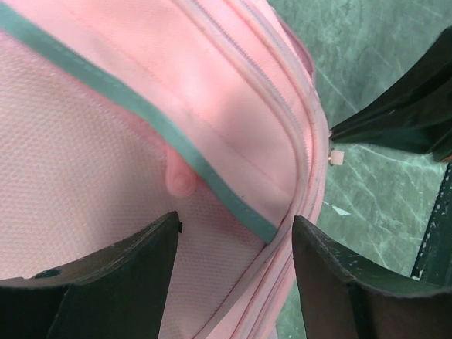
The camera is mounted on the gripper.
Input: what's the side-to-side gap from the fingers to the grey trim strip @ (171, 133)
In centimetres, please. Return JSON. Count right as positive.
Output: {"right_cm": -2.8}
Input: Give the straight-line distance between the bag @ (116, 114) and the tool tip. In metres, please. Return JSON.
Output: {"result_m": 0.072}
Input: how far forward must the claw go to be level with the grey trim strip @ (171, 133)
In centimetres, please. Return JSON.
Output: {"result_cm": 2.2}
